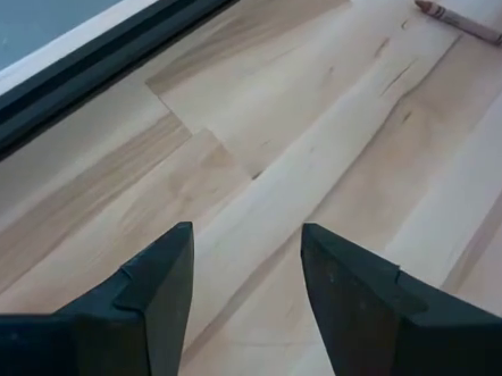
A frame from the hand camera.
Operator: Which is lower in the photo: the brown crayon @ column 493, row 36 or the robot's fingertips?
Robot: The robot's fingertips
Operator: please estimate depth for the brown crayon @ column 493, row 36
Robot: About 31.0 cm
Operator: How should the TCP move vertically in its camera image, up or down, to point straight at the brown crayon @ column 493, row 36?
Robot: Up
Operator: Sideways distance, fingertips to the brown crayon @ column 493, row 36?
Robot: Right by 22.6 cm
